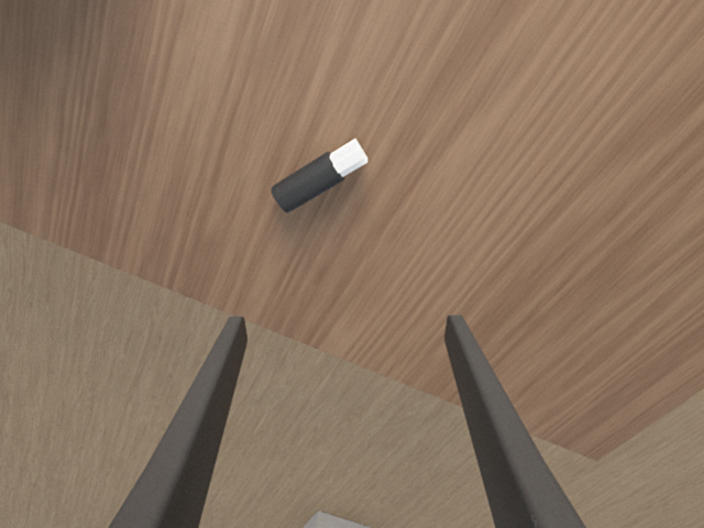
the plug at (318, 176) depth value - 8 inches
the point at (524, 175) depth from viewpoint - 9 inches
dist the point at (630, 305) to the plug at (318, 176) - 8 inches
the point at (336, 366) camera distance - 46 inches
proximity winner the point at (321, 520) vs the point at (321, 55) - The point at (321, 55)
